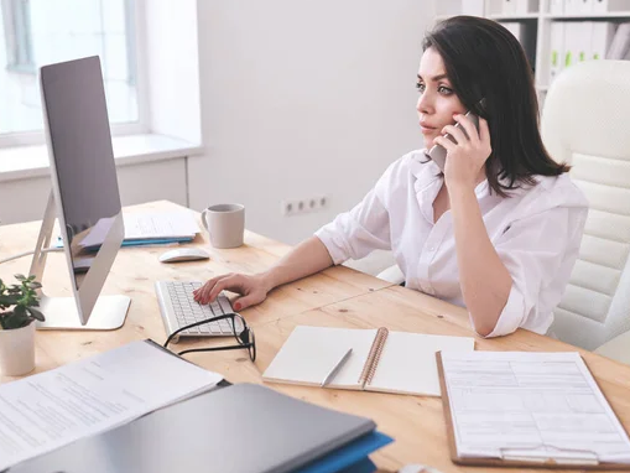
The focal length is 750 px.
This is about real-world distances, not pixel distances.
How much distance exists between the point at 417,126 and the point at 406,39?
44cm

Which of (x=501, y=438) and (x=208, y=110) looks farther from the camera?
(x=208, y=110)

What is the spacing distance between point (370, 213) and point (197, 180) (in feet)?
4.91

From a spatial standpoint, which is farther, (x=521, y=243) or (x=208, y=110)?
(x=208, y=110)

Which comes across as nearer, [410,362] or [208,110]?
[410,362]

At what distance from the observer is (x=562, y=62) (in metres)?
3.17

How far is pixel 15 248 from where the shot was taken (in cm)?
176

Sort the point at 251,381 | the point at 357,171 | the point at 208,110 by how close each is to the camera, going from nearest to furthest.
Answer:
the point at 251,381 < the point at 208,110 < the point at 357,171

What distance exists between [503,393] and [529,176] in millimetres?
583

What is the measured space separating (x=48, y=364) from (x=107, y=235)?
0.27 meters

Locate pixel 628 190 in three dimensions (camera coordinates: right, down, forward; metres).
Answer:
(0.69, -0.10, 1.66)

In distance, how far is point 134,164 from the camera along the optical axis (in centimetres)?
284

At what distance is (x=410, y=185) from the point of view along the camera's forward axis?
1.63 meters

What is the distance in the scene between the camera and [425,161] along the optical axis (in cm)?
165

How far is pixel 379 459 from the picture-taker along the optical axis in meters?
0.88

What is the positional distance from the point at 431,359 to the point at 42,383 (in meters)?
0.56

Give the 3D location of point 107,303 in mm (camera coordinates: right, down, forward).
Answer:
(-386, 125, 1394)

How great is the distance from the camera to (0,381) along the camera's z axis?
109 cm

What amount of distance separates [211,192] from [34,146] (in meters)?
0.72

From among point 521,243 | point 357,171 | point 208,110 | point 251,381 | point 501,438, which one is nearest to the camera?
point 501,438

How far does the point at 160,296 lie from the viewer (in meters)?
1.41

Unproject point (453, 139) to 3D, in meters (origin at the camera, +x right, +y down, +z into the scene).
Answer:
(0.26, -0.18, 1.43)

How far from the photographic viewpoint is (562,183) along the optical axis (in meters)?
1.45
